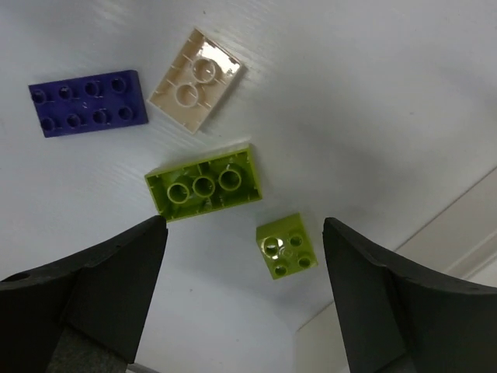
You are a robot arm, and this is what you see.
<question>Suppose the image is rotated 180 degrees. Which of the small lime green brick seen at 288,246 or the dark purple brick seen at 88,103 would end up nearer the bottom edge?</question>
<answer>the dark purple brick</answer>
<question>Suppose the robot picks up the long lime green brick seen at 204,185, then the small lime green brick seen at 288,246. Which way does its hand move between the picks, right or left?</question>
<answer>right</answer>
